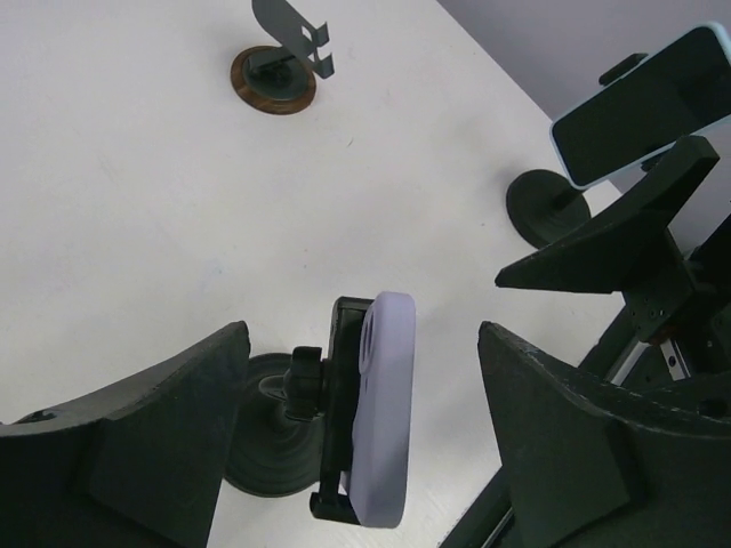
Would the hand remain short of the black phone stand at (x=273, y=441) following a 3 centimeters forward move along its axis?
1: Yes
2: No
1
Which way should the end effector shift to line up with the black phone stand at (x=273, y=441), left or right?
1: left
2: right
1
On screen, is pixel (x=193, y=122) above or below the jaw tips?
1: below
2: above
2
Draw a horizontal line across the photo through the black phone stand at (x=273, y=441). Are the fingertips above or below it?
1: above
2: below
1
